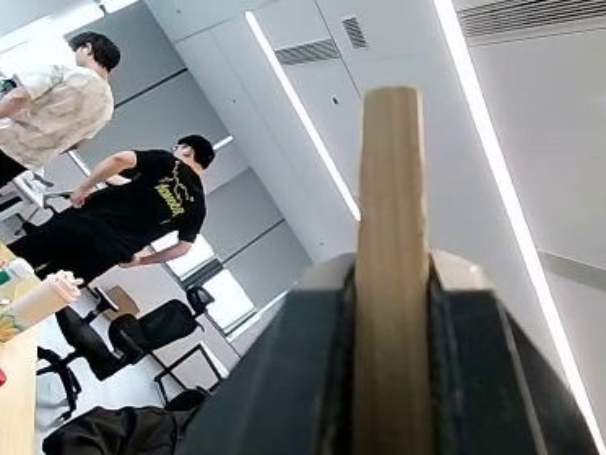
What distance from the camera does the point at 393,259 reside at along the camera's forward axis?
0.083 m

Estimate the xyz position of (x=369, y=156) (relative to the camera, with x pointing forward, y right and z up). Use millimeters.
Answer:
(93, 13, 14)

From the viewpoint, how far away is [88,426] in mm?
1267

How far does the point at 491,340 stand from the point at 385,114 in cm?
5.2

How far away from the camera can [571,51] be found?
1.843 metres

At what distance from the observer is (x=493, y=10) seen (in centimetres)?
205.5

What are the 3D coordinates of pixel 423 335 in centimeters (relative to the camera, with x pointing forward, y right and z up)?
(7.6, 1.9, -1.7)

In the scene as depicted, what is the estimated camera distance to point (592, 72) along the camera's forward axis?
1.813 m

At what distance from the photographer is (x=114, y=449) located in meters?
1.286

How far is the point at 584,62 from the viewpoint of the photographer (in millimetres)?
1825

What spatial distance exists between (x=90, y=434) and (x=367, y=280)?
1.354 m

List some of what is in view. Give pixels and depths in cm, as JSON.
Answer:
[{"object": "plank", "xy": [390, 166], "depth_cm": 9.1}]

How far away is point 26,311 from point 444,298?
1.404m

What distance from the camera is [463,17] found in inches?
86.93
